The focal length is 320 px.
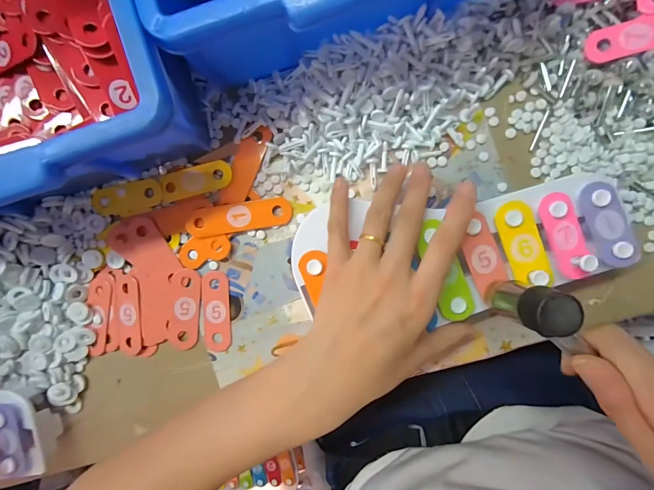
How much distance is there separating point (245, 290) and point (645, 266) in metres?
0.32

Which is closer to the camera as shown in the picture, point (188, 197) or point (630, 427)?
point (630, 427)

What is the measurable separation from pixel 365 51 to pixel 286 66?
0.06m

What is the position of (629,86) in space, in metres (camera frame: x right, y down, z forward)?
(0.222, -0.117, 0.232)

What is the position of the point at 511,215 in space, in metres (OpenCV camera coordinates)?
(0.122, -0.020, 0.208)

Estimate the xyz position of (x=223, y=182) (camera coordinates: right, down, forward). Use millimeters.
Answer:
(-86, -52, 263)

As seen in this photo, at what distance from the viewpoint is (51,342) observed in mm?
263

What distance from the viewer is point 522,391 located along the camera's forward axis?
0.834ft

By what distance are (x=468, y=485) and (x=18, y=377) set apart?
0.36 m

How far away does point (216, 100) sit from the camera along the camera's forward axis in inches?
10.22

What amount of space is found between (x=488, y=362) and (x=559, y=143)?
0.604 ft

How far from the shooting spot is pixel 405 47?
0.729 ft

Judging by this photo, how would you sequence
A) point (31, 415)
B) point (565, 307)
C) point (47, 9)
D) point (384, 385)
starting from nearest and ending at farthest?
1. point (565, 307)
2. point (384, 385)
3. point (47, 9)
4. point (31, 415)

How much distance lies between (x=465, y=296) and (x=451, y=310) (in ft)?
0.04

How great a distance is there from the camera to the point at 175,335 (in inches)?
10.60

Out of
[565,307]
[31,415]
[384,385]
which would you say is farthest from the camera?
[31,415]

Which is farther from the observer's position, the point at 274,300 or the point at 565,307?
the point at 274,300

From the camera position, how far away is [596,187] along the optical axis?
0.21 metres

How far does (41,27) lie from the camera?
0.22 metres

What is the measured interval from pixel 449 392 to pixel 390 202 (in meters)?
0.18

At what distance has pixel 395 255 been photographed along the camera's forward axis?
0.646 ft

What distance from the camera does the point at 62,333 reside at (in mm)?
268

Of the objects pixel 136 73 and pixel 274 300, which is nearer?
pixel 136 73
